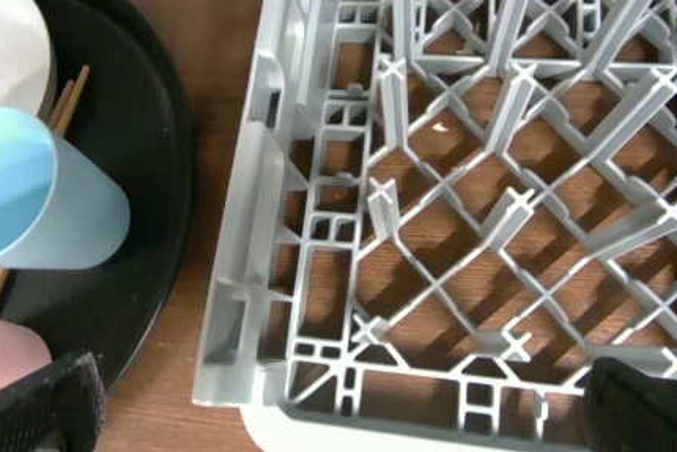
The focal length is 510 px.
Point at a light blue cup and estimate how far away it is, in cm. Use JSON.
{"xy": [18, 205], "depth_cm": 28.3}
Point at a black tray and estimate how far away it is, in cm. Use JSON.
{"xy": [90, 307], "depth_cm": 29.9}
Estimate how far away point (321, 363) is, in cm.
25.9
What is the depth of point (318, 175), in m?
0.289
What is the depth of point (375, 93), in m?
0.296
